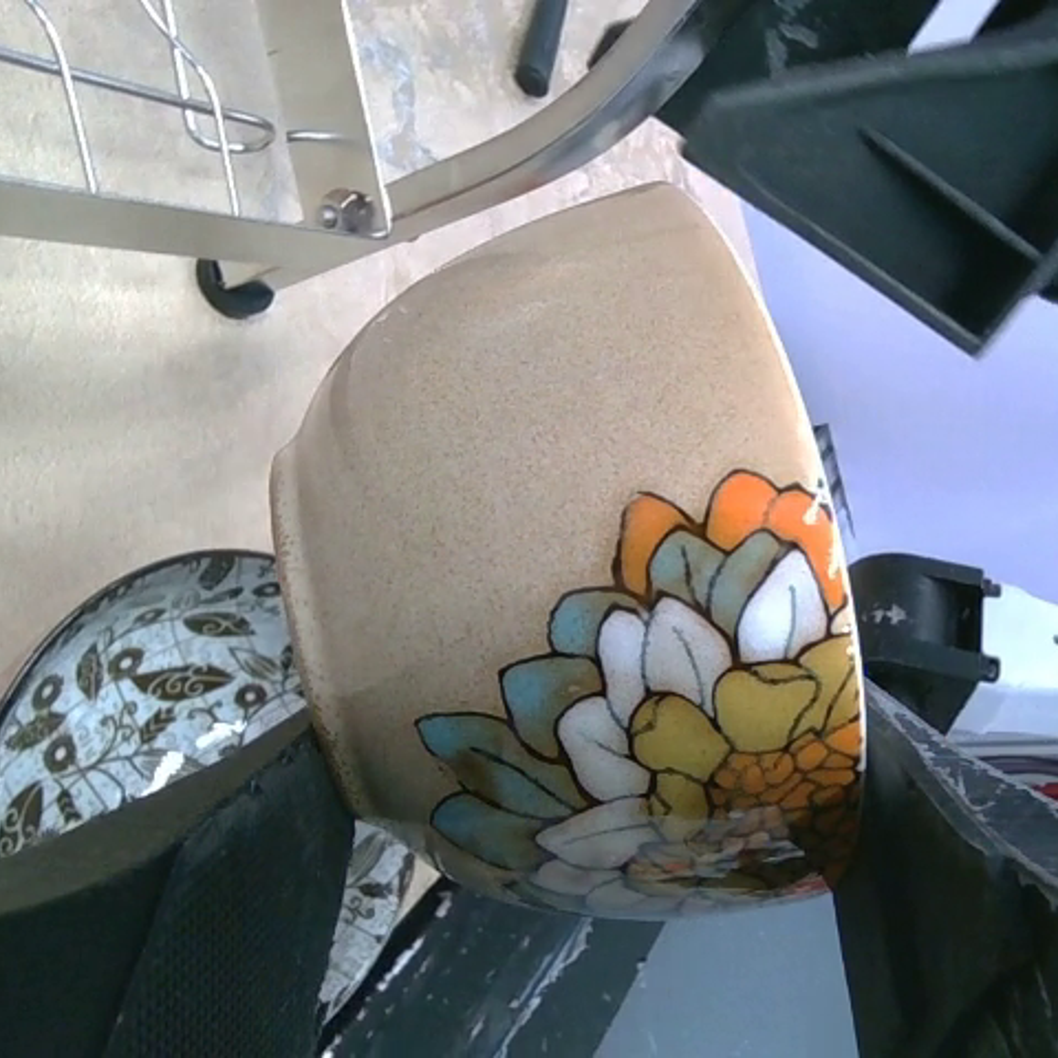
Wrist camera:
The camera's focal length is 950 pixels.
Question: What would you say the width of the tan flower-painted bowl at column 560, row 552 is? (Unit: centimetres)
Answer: approximately 6.3 cm

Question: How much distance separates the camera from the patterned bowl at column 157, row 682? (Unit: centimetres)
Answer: approximately 24.3 cm

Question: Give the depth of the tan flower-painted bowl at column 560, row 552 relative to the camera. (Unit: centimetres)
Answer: approximately 10.2 cm

